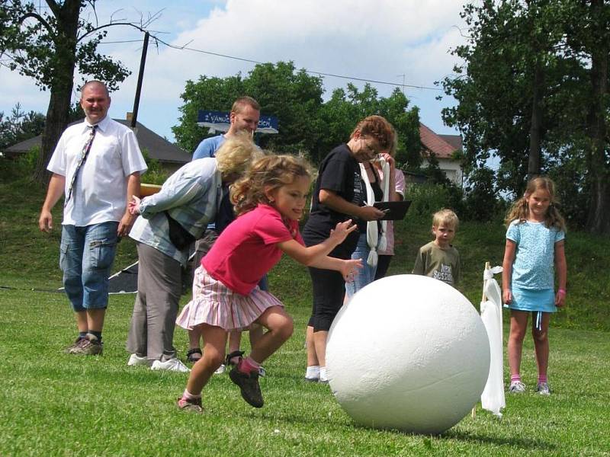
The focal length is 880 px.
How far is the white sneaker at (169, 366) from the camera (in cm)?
746.1
